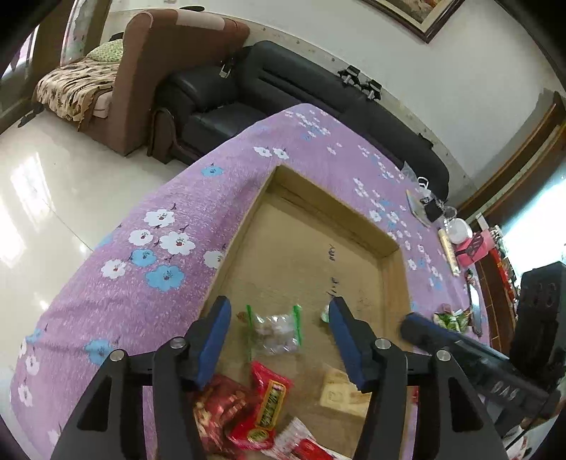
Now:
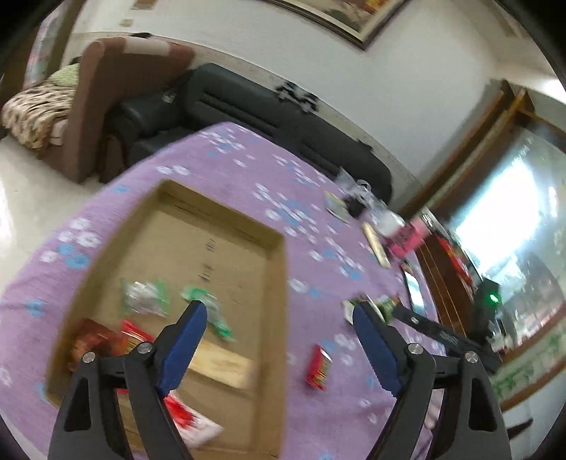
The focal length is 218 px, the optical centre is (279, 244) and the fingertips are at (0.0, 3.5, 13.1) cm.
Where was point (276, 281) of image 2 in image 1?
[394, 297]
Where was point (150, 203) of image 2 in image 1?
[262, 194]
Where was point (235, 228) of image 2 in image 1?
[349, 230]
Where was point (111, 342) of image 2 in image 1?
[252, 408]
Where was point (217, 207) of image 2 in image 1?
[335, 205]
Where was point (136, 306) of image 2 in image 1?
[271, 346]
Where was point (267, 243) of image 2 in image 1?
[378, 251]
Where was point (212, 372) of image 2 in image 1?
[350, 406]
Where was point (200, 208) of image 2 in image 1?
[314, 204]
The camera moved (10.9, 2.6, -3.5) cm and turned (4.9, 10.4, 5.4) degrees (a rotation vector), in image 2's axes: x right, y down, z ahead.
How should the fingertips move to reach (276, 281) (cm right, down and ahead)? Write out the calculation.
Same point in image 1: (394, 297)
Lens distortion: too large to triangulate
Estimated depth ≈ 29.1 cm
Right of the camera ≈ -0.4 cm
Down from the camera ≈ 5.1 cm
From the fingertips = (right, down, depth) - fingertips = (-0.4, 5.1, 29.1) - (0.0, 3.5, 13.1) = (-0.4, 1.6, 16.0) cm
Would the fingertips close on that exact spot? no
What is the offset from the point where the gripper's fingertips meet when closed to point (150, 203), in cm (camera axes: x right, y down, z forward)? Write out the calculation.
Same point in image 1: (262, 194)
Lens distortion: too large to triangulate
Estimated depth ≈ 24.7 cm
Right of the camera ≈ -16.9 cm
Down from the camera ≈ -5.3 cm
From the fingertips = (right, down, depth) - fingertips = (-16.9, -5.3, 24.7) - (0.0, 3.5, 13.1) = (-16.9, -8.8, 11.6) cm
Would the fingertips close on that exact spot? no
